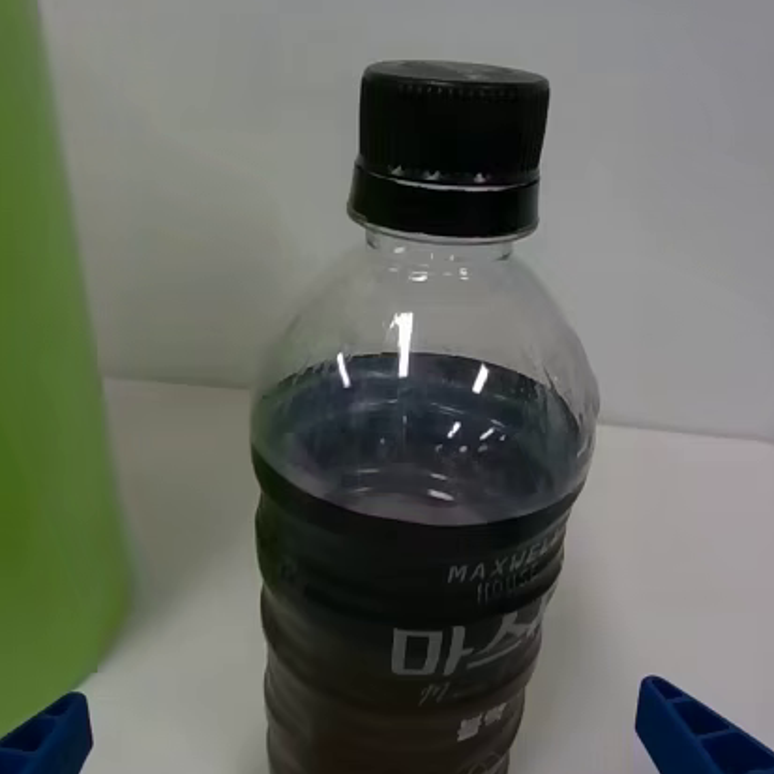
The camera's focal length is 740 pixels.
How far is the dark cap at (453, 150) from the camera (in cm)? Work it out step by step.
Real size ≈ 3.0 cm
Endpoints: (359, 141), (540, 159)
Size in pixels = √((540 - 359)² + (159 - 141)²) = 182 px
Distance from the camera = focal length × real size / size in pixels = 740 × 3.0 / 182 = 12.2 cm
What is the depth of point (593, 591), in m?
0.294
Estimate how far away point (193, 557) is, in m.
0.298
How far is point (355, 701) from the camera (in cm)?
15.7
